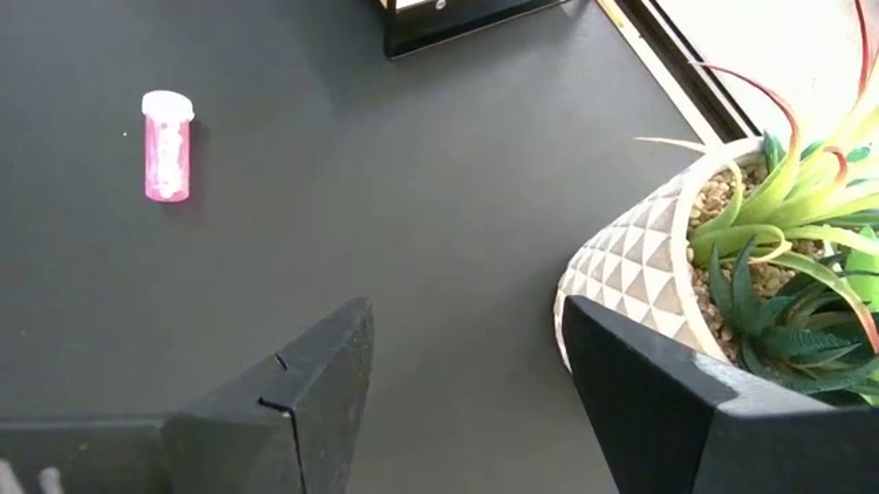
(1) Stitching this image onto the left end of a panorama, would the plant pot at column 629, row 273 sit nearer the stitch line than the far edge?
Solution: yes
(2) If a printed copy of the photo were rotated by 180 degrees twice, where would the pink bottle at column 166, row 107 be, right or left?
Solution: left
